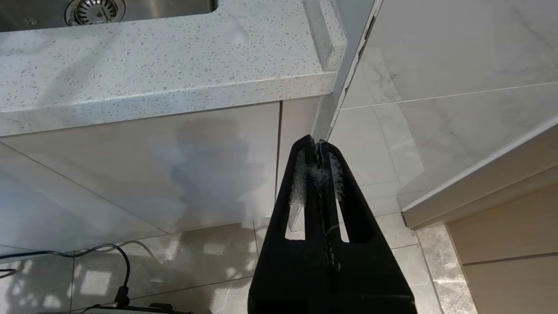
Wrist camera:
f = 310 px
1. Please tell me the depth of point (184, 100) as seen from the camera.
30.9 centimeters.
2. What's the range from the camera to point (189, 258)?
94.8 centimeters.
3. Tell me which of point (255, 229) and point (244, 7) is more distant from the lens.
Point (255, 229).
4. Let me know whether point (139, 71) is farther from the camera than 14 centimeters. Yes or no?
Yes.
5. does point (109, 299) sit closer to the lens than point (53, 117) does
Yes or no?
No.
